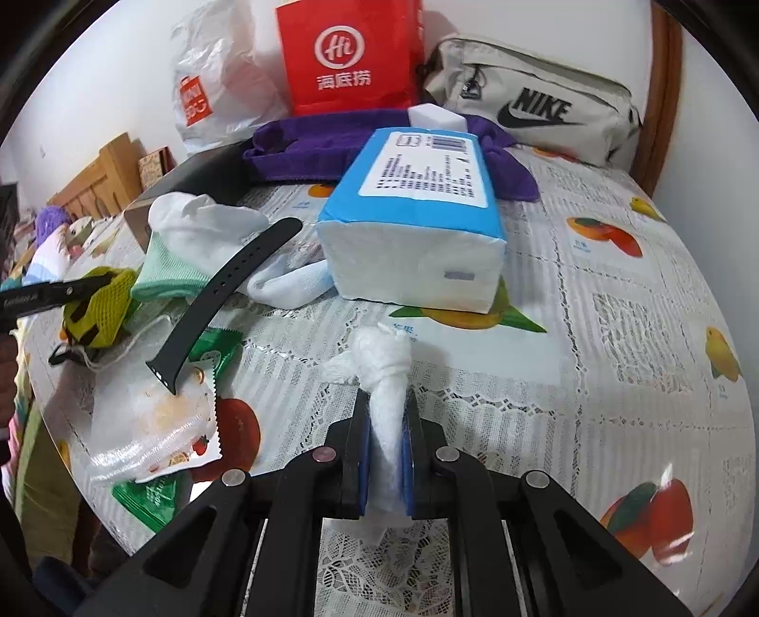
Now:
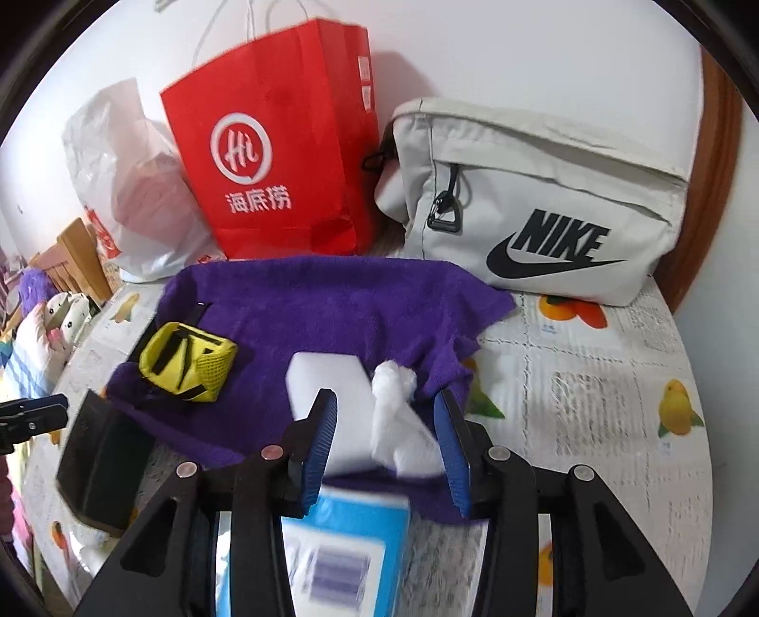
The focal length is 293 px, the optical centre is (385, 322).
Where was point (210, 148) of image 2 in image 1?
[314, 45]
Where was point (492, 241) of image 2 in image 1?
[499, 104]
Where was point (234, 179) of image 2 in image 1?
[329, 65]
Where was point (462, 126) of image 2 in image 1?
[481, 47]
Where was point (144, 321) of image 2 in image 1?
hidden
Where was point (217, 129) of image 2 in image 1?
[323, 33]
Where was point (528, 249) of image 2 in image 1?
[521, 110]
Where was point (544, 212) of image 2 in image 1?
[529, 90]
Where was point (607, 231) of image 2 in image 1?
[570, 104]
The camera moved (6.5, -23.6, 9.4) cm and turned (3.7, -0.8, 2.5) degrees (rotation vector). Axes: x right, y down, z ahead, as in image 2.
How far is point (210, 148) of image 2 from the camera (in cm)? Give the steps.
Same point in image 1: (314, 45)
Lens distortion: too large to triangulate
Depth by eye ≈ 24.3 cm
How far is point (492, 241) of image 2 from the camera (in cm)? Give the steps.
Same point in image 1: (499, 104)
Lens distortion: too large to triangulate
Depth by eye ≈ 24.3 cm
